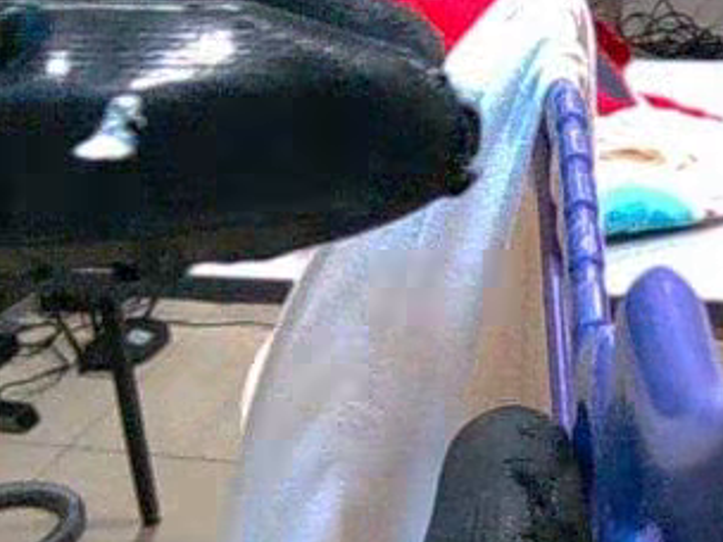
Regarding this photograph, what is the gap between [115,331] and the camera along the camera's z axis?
49.55 inches

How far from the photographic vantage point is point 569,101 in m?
0.13

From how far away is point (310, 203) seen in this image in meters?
0.10

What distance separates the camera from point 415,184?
109 millimetres

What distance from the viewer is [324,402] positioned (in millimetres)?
180

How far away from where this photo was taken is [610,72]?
724 mm

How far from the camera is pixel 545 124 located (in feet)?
0.44

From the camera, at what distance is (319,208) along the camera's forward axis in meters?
0.10
